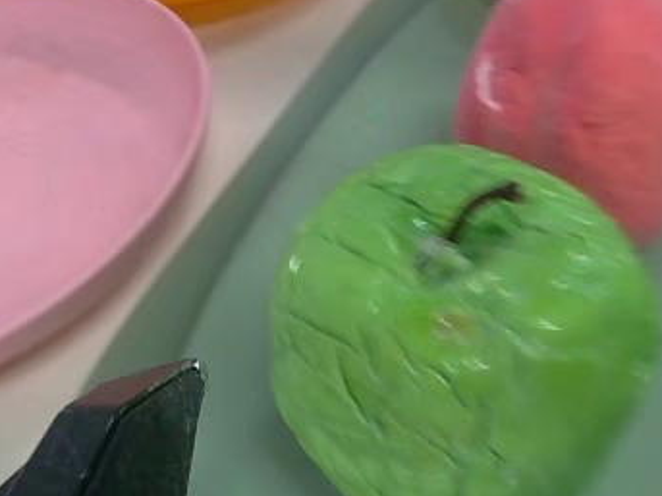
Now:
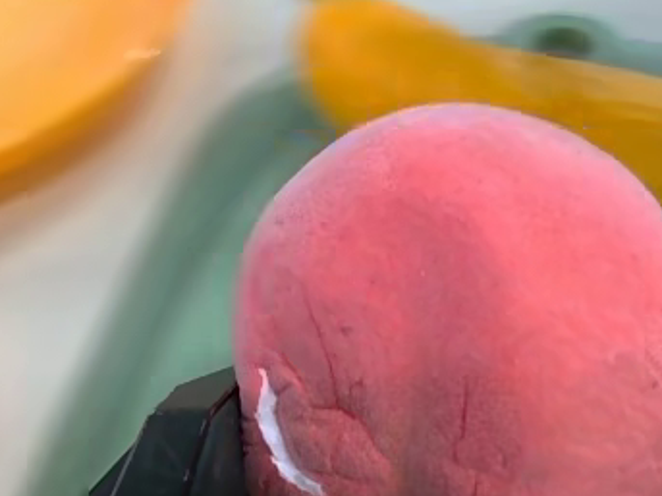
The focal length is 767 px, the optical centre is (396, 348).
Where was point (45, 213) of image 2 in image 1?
[269, 20]
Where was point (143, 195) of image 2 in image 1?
[339, 15]
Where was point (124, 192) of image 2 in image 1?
[326, 11]
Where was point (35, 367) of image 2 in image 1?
[252, 109]
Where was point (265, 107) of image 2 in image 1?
out of view
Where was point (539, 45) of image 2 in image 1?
out of view
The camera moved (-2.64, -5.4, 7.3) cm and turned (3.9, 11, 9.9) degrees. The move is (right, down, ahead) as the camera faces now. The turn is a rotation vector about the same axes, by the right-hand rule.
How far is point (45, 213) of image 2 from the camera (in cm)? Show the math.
Match in image 1: (269, 20)
Lens distortion: small
Corrected for the turn = (269, 20) rotated by (-3.9, -11, -9.9) degrees = (64, 103)
Disparity in y = 103 − 213 = -110 px
Pixels from centre = 103 − 348 = -245 px
Depth = (focal length × move down − pixels from centre × move ahead) / disparity = (767 × (-5.4) − (-245) × 7.3) / (-110) = (-4141.8 − (-1788.5)) / (-110) = -2353.3 / (-110) = 21.4 cm
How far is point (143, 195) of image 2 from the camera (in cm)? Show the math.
Match in image 1: (339, 15)
Lens distortion: small
Corrected for the turn = (339, 15) rotated by (-3.9, -11, -9.9) degrees = (137, 91)
Disparity in y = 91 − 195 = -104 px
Pixels from centre = 91 − 348 = -257 px
Depth = (focal length × move down − pixels from centre × move ahead) / disparity = (767 × (-5.4) − (-257) × 7.3) / (-104) = (-4141.8 − (-1876.1)) / (-104) = -2265.7 / (-104) = 21.8 cm
